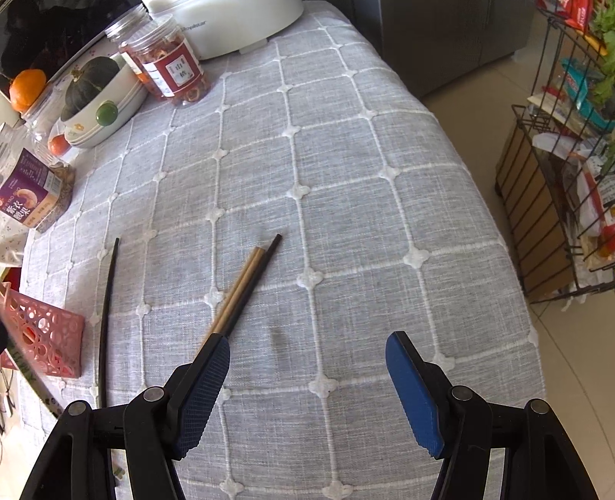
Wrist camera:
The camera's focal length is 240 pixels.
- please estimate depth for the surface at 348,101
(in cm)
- About 24.4 cm.
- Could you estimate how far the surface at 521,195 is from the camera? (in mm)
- About 377 mm.
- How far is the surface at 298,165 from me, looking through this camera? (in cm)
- About 22.8 cm.
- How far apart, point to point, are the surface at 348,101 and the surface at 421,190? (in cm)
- About 12.1 cm.
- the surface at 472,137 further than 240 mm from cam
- Yep.
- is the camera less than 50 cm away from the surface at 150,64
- Yep.
